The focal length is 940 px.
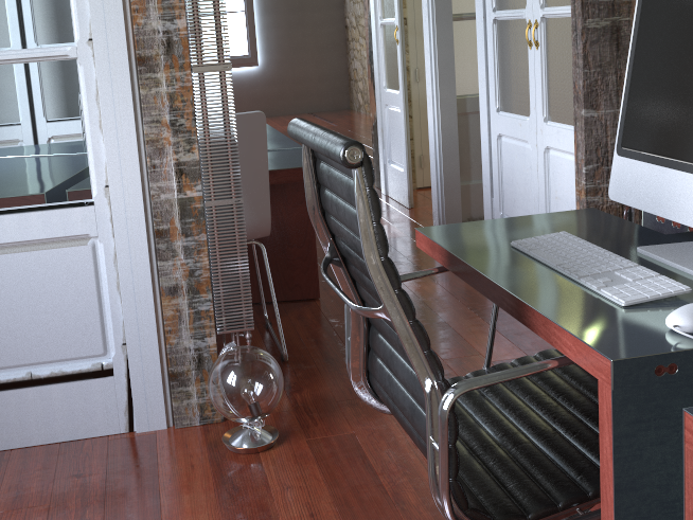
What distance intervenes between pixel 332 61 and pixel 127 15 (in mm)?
10041

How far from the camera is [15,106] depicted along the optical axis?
2616 millimetres

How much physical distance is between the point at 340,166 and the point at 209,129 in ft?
4.10

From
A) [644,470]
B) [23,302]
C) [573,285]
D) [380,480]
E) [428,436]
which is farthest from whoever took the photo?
[23,302]

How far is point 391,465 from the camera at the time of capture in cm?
261

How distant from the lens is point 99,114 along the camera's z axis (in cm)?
266

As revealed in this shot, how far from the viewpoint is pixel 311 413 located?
297 centimetres

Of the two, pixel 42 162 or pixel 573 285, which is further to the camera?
pixel 42 162

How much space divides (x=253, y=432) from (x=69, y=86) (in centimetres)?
113

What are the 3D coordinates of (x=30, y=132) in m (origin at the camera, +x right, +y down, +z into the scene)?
(-0.91, -0.36, 2.64)

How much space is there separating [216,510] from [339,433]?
517 mm

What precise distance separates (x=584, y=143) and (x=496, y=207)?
1.55 meters

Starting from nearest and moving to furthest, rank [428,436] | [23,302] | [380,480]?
[428,436]
[380,480]
[23,302]

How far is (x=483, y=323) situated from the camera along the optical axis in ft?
12.1

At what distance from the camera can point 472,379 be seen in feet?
4.59

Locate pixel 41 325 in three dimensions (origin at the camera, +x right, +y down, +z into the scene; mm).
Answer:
(-907, 196, 2775)

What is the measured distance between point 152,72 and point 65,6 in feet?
1.00

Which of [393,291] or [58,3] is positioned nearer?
[393,291]

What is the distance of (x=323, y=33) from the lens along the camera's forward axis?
12.3 m

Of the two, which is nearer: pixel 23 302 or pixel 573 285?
pixel 573 285

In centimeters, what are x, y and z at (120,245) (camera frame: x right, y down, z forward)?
(-67, -4, 275)

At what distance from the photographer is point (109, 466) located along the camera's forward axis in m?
2.69

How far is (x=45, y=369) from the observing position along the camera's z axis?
2811 millimetres
